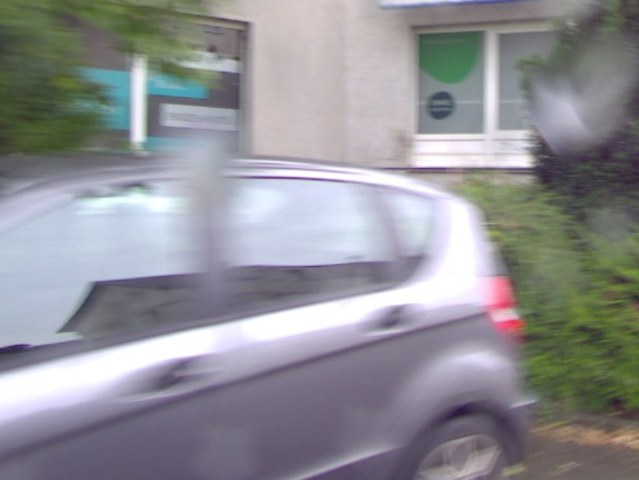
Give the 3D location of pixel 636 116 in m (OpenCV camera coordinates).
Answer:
(2.65, -0.99, 6.52)

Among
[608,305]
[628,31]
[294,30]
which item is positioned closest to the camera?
[608,305]

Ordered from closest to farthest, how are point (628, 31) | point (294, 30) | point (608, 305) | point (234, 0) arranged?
1. point (234, 0)
2. point (608, 305)
3. point (628, 31)
4. point (294, 30)

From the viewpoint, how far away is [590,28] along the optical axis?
7002mm

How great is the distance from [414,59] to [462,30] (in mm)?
857

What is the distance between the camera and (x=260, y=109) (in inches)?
468

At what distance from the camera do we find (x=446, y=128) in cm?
1221

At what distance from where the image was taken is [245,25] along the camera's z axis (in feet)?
39.0

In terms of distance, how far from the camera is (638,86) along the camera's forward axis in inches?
252

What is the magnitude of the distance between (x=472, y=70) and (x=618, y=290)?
7145 millimetres

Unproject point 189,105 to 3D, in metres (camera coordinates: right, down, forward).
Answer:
(-1.78, -1.80, 11.58)

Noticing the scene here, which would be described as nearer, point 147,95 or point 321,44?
point 147,95

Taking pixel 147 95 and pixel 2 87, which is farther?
pixel 147 95

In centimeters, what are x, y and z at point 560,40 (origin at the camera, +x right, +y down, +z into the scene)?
(245, -195, 800)

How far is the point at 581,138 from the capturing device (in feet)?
22.4

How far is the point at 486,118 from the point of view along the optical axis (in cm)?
1189

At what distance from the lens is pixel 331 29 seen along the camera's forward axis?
1243 centimetres

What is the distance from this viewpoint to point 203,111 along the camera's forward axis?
38.4 ft

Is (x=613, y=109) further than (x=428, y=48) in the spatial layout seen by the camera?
No

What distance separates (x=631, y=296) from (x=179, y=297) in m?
3.10

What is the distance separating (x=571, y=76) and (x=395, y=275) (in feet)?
14.9

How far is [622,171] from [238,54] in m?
7.07

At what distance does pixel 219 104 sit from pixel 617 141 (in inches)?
258
